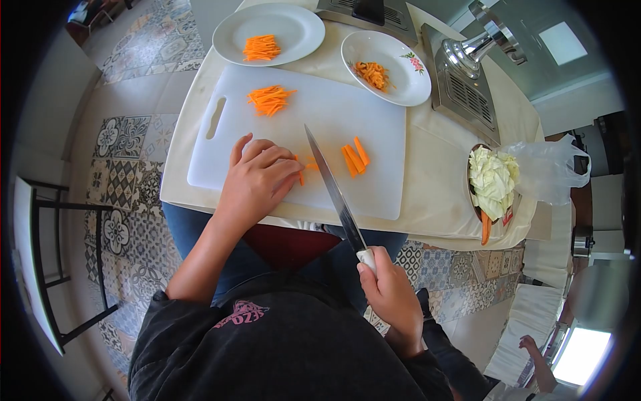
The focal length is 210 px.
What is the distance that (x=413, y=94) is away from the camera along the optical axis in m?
0.345

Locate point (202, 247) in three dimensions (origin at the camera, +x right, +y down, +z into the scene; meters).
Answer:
(-0.165, 0.057, 0.241)

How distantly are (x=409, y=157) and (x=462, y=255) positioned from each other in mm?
1375

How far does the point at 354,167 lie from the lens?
31.6 centimetres

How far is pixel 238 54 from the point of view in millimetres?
276

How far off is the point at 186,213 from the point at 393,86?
0.470 meters

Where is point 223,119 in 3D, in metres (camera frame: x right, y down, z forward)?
(-0.158, -0.135, 0.275)

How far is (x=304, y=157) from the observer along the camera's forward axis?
0.992ft

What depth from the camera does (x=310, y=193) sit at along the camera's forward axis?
30.0 cm

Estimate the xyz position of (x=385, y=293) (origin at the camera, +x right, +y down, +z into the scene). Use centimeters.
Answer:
(7.7, 11.1, 23.5)

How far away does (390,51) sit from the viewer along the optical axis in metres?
0.355

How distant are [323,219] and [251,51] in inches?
12.83

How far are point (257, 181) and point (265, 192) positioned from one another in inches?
0.70

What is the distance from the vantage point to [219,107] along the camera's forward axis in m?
0.276

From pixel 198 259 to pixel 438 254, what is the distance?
54.67 inches

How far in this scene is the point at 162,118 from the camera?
873 millimetres

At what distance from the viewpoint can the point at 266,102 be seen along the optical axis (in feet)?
0.920
